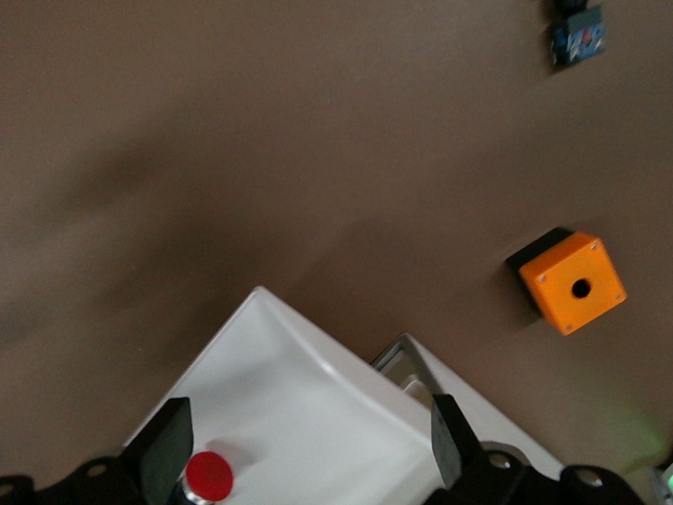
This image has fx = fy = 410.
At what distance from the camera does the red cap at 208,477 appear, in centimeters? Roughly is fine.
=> 31
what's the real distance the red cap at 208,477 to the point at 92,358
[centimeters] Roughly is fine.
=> 23
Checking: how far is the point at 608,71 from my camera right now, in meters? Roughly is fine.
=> 0.41
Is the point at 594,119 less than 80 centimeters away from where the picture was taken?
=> Yes
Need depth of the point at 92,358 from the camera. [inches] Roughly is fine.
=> 18
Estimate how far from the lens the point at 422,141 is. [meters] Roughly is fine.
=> 0.41
